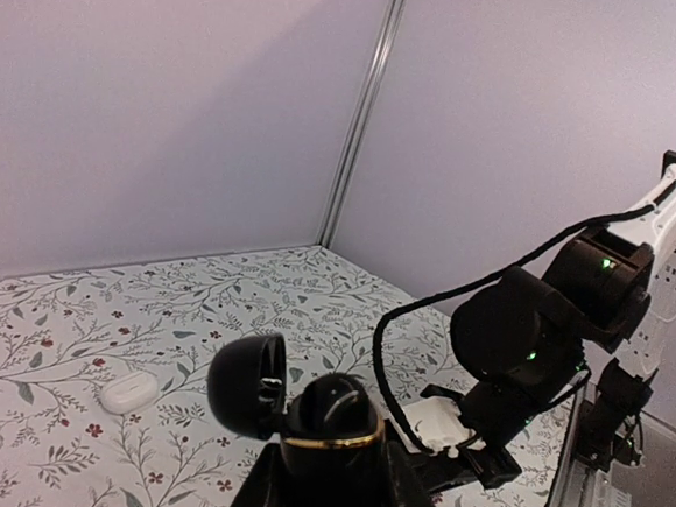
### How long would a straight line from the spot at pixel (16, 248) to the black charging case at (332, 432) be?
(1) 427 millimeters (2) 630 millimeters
2

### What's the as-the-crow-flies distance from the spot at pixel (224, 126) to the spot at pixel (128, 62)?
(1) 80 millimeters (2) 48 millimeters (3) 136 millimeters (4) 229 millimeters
4

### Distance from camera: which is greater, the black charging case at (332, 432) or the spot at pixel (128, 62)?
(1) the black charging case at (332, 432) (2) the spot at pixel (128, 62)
2

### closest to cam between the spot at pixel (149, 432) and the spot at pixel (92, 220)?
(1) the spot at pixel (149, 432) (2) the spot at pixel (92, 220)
1

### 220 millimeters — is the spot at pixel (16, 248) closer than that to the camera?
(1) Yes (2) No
2

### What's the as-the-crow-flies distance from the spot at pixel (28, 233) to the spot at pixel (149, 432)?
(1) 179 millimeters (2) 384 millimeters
2

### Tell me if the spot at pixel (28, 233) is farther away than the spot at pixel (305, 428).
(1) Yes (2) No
1

